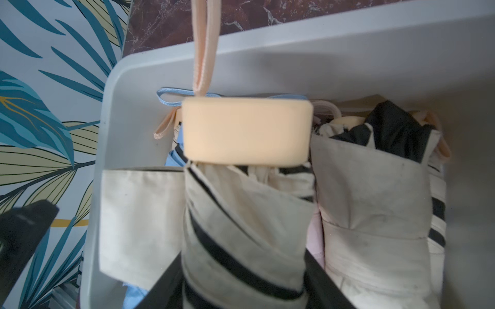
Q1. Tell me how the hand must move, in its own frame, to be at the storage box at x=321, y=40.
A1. 1.6 inches right, 3.8 inches up, 1.8 inches forward

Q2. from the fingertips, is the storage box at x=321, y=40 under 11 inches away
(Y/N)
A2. Y

